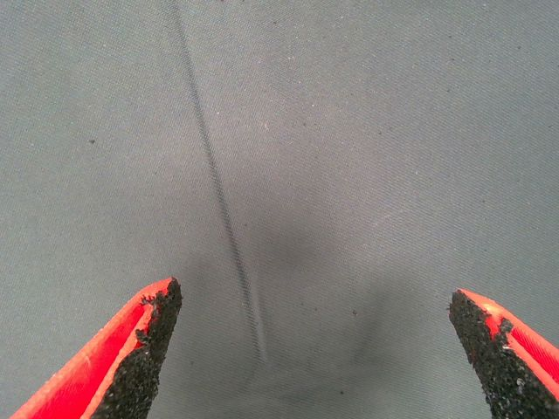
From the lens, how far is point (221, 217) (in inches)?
5.70

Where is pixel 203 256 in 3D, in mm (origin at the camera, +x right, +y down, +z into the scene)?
(-35, 18, 145)

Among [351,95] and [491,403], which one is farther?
[351,95]

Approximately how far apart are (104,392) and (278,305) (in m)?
0.095

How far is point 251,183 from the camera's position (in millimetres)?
145

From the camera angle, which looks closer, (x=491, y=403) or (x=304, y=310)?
(x=491, y=403)

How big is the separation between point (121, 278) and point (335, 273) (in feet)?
0.303

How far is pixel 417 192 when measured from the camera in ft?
0.512

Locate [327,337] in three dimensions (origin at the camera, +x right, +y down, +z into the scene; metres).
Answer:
(0.020, 0.058, 0.157)

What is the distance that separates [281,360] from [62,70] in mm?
152

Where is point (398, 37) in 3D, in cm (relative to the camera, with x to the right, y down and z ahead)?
(5.0, -7.7, 14.8)

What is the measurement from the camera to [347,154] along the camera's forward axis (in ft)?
0.492

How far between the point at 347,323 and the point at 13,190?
0.151 meters

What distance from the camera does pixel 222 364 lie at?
0.151 metres

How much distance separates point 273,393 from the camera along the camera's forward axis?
15.5 cm

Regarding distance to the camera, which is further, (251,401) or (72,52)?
(251,401)

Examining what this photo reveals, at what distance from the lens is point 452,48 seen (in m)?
0.152

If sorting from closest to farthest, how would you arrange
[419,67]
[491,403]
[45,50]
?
[491,403]
[45,50]
[419,67]

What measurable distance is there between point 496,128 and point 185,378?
0.601 feet

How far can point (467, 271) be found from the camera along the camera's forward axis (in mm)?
163

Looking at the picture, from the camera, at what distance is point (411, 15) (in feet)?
0.485

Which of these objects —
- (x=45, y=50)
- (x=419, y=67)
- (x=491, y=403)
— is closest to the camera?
(x=491, y=403)

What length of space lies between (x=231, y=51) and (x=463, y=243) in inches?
5.37
